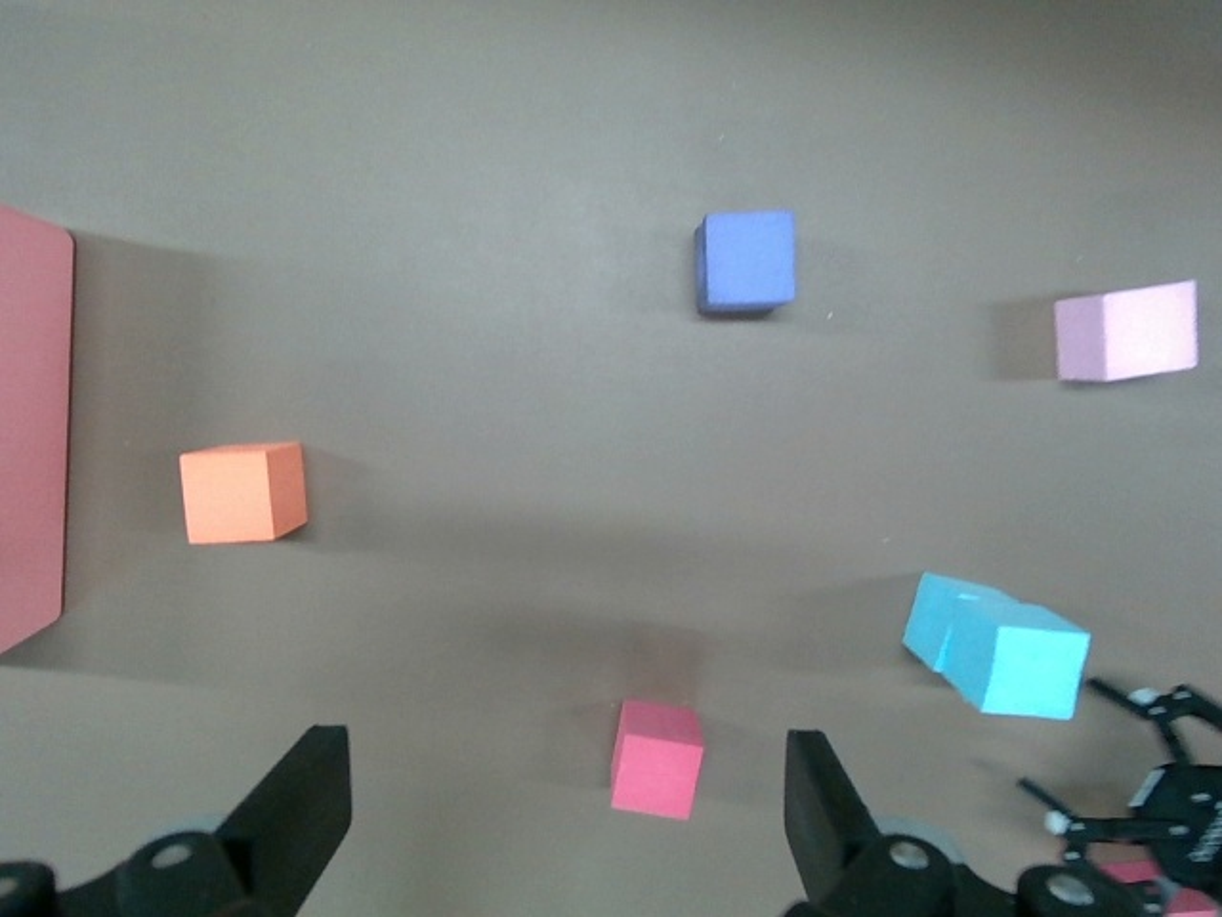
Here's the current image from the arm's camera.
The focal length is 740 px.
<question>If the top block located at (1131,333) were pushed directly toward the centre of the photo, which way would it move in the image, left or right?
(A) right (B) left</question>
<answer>(B)</answer>
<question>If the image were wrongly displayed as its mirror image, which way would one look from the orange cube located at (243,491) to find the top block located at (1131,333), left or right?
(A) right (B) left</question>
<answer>(B)</answer>
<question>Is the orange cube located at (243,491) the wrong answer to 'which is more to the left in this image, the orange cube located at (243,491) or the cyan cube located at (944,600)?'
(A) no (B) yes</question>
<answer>(A)</answer>
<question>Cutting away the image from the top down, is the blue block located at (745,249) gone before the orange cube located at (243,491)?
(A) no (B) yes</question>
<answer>(B)</answer>
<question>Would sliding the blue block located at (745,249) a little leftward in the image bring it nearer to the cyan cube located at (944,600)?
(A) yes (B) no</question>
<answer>(B)</answer>
